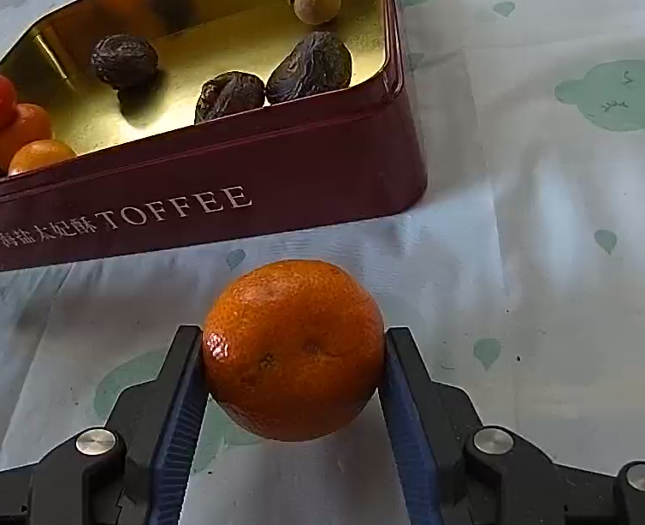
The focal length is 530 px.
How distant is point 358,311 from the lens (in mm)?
111

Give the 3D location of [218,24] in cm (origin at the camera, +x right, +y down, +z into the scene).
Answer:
(-6.3, -14.4, 29.3)

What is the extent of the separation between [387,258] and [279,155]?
0.046m

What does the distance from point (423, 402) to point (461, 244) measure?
2.94 inches

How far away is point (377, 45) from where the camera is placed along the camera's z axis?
230 mm

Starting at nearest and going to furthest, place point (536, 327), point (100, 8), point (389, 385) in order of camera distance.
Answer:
1. point (389, 385)
2. point (536, 327)
3. point (100, 8)

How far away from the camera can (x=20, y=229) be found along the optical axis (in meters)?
0.189

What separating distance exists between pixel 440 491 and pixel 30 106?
279 millimetres

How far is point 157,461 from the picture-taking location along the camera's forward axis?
77 millimetres

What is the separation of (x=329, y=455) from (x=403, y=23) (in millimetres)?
199

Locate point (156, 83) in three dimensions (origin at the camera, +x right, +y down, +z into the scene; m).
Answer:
(-0.093, -0.100, 0.274)

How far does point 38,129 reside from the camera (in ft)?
0.816

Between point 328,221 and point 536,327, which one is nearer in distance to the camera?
point 536,327

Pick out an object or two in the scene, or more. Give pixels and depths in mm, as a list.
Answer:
- tangerine [294, 349]: 104 mm
- tin [211, 208]: 172 mm

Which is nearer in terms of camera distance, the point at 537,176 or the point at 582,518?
the point at 582,518

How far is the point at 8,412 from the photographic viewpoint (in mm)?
169

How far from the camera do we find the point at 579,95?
17.6 centimetres

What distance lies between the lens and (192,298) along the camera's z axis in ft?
0.580
